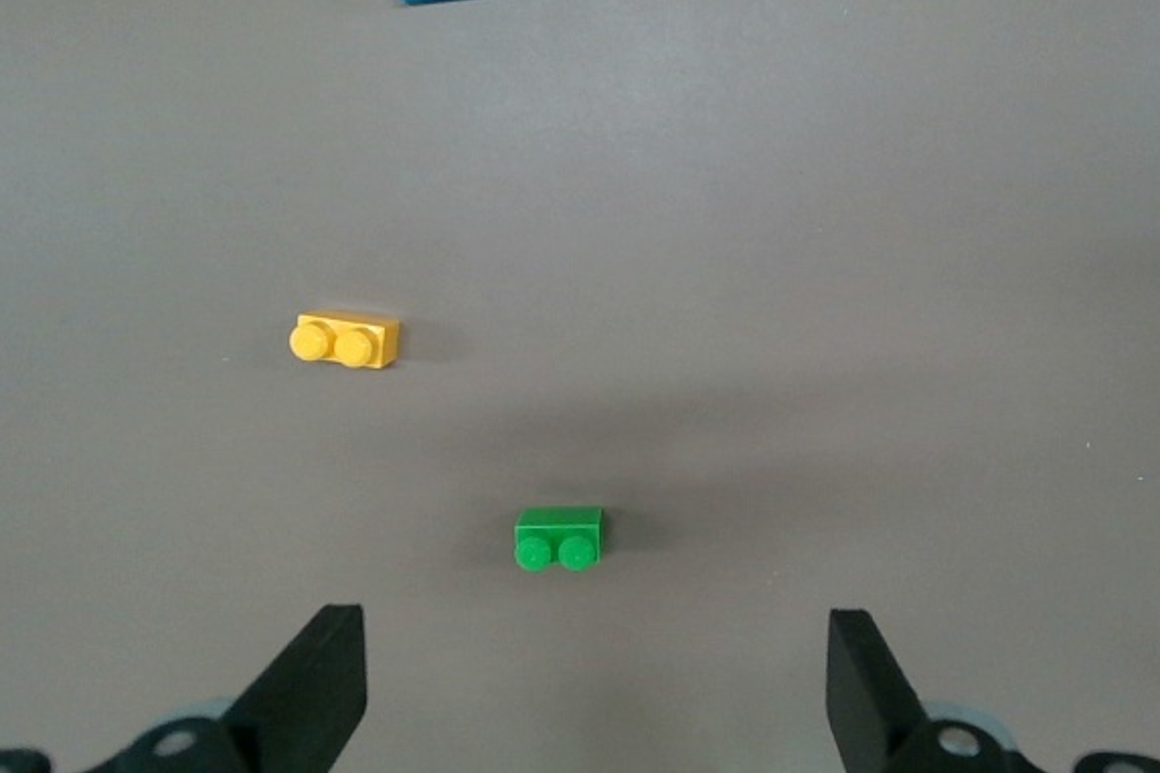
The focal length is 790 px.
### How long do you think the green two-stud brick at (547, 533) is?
64 mm

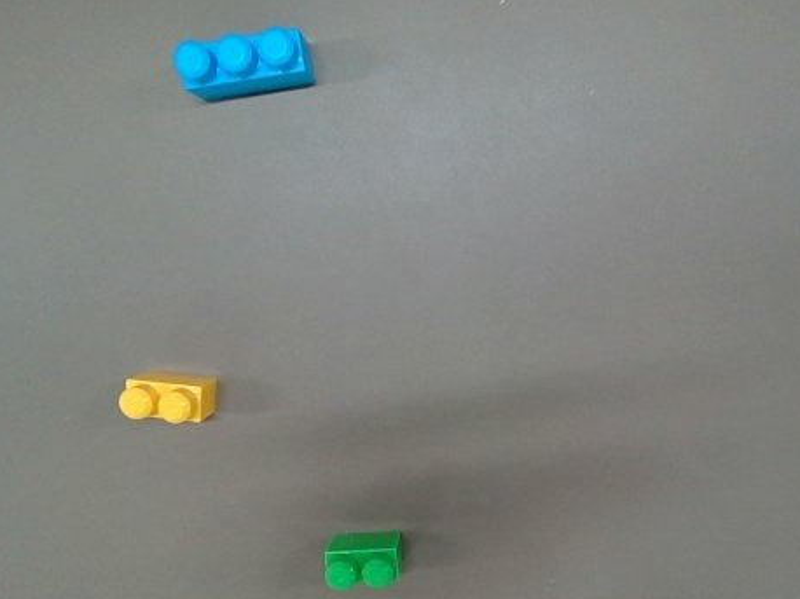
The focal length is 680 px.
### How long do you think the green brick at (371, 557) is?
66 mm

